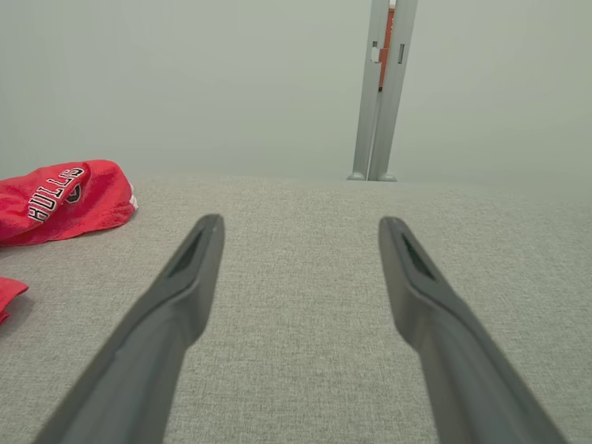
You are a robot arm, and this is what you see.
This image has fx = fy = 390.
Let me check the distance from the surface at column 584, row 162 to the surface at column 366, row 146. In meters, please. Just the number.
0.474
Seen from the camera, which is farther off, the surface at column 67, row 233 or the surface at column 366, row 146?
surface at column 366, row 146
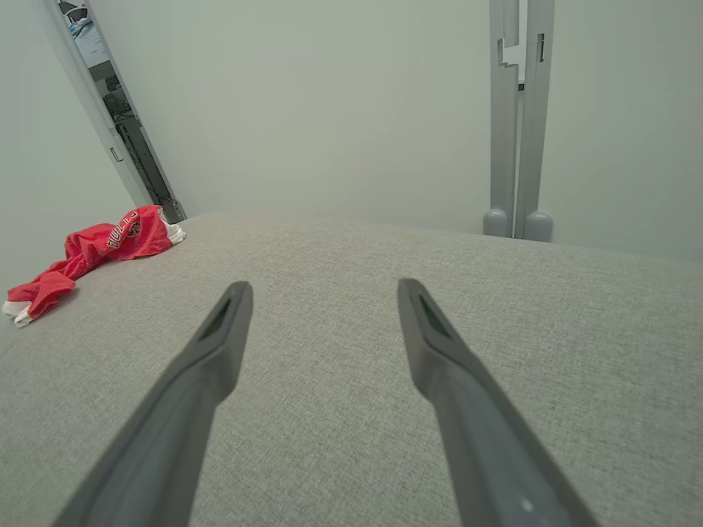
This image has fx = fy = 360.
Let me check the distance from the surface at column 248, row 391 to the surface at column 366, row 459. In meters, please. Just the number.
0.091
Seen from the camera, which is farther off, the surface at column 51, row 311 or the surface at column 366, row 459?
surface at column 51, row 311
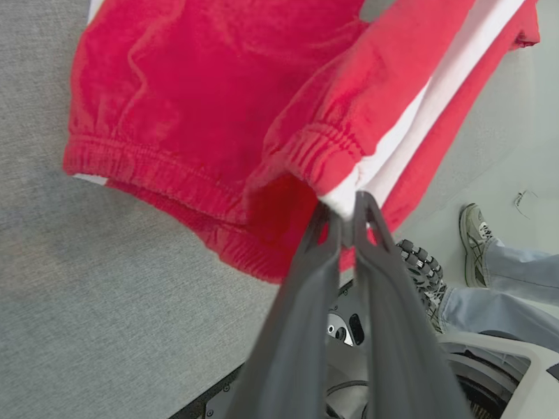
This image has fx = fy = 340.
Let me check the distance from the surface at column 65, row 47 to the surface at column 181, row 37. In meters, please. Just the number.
0.060
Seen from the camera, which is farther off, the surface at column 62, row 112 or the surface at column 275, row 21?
surface at column 275, row 21
